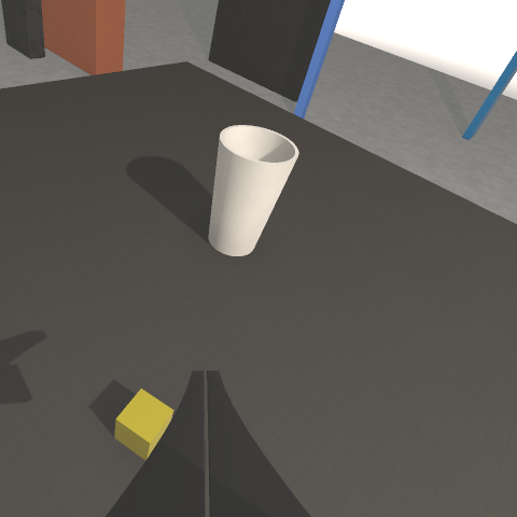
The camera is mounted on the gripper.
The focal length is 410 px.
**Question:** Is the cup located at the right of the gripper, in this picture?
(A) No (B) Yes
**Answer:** B

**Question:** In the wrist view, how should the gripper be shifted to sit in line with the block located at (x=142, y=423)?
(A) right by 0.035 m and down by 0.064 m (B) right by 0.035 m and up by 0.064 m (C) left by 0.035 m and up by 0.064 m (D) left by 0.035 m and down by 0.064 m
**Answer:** D

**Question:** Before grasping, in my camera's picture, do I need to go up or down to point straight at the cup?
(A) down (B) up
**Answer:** B

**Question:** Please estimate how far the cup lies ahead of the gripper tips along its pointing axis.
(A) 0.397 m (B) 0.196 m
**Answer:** B

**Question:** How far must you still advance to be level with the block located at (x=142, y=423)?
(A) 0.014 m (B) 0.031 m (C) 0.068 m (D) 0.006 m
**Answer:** C

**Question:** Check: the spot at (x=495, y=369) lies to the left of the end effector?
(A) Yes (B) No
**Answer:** B

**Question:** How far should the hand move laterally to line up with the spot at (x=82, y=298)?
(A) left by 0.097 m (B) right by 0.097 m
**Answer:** A

